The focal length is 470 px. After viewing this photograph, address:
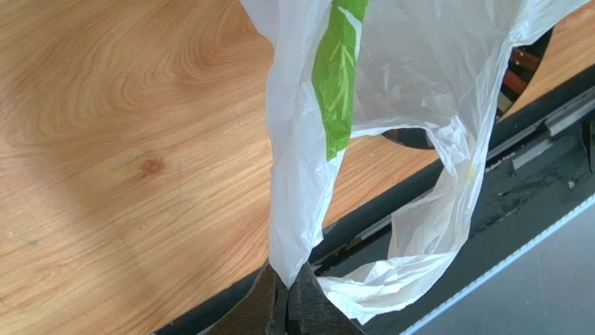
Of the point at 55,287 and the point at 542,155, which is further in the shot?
the point at 542,155

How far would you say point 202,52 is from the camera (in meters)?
0.313

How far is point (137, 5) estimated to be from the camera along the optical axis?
0.945ft

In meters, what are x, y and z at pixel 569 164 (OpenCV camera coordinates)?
(0.295, -0.003, 0.517)

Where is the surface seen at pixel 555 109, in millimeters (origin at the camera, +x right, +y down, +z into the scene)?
(265, -59, 493)

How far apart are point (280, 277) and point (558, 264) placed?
55.2 cm

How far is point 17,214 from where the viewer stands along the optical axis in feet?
0.938

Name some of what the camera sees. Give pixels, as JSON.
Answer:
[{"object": "bag", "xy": [386, 62]}]

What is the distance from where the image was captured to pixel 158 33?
0.298 metres

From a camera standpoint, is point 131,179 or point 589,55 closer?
point 131,179

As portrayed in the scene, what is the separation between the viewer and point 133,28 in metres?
0.290

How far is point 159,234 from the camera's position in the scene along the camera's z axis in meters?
0.331

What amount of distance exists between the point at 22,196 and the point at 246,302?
241mm

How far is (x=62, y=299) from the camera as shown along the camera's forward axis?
0.311 meters

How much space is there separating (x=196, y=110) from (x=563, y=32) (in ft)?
1.182

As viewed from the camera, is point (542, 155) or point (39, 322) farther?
point (542, 155)

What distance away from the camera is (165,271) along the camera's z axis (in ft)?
1.118

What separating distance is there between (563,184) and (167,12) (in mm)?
449
